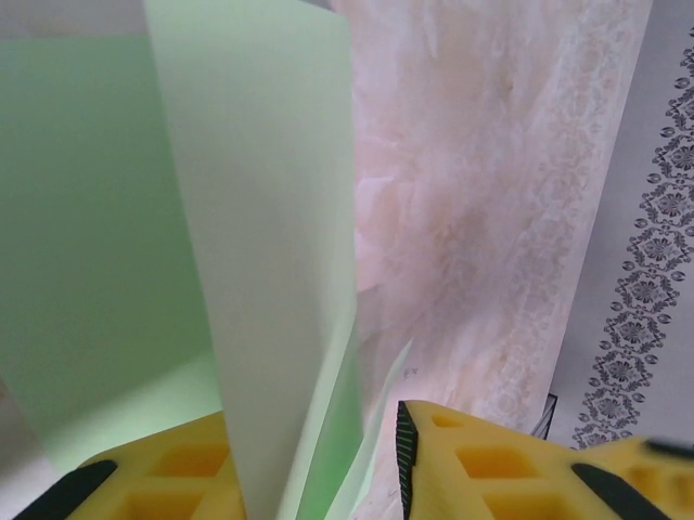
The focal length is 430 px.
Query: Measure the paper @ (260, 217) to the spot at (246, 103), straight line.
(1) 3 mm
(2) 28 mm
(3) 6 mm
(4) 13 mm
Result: (2) 28 mm
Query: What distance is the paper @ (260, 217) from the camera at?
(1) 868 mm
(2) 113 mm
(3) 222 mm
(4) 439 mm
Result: (2) 113 mm
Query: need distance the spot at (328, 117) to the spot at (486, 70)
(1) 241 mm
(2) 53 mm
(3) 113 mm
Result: (3) 113 mm
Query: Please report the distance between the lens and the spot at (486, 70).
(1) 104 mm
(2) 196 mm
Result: (2) 196 mm
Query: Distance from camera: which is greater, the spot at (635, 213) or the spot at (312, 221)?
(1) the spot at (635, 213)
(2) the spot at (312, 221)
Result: (1) the spot at (635, 213)
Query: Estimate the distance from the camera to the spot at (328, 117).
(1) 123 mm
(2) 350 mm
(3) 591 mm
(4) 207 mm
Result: (1) 123 mm
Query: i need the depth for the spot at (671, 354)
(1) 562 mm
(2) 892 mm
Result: (1) 562 mm
